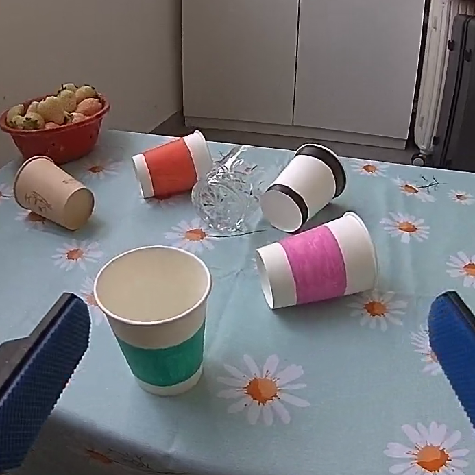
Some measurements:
**Question:** Look at the green-banded paper cup near [159, 327]. Is the black-banded white cup near [304, 187] farther from the camera than that, or closer? Return JSON.
**Answer:** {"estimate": "farther"}

**Question:** Is the orange-banded cup near [171, 164] more than 0.06 m wide? Return JSON.
**Answer:** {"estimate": true}

**Question:** To reach the green-banded paper cup near [159, 327], which is stationary, would the pink-banded cup near [320, 262] move closer to the camera or farther from the camera? Return JSON.
**Answer:** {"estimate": "closer"}

